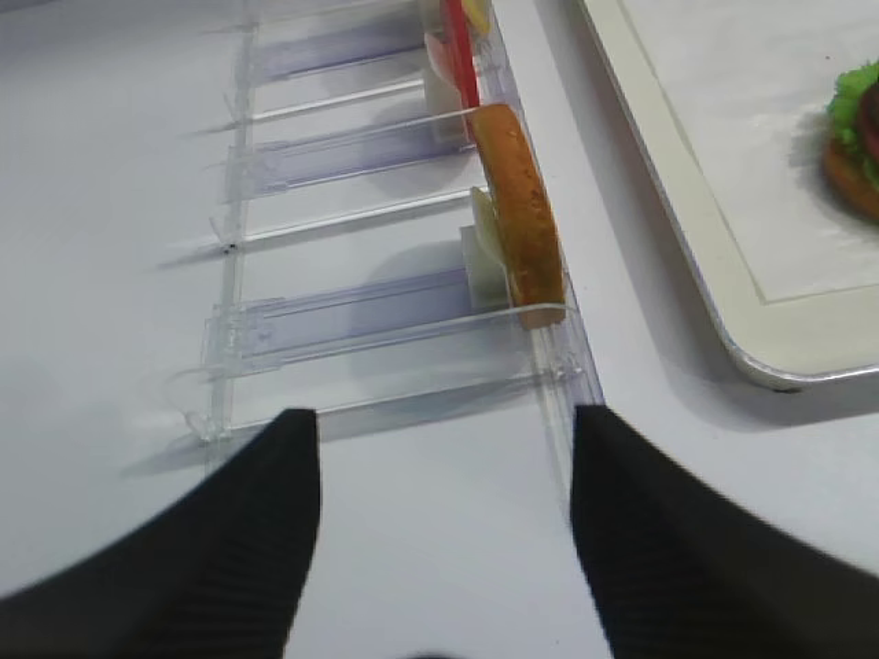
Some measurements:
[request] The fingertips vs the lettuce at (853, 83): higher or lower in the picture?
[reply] The fingertips are lower in the picture.
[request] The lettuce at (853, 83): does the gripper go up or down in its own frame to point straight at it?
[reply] It's up.
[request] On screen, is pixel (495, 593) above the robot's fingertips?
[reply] No.
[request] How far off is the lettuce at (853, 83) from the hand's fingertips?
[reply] Close to 0.339 m.
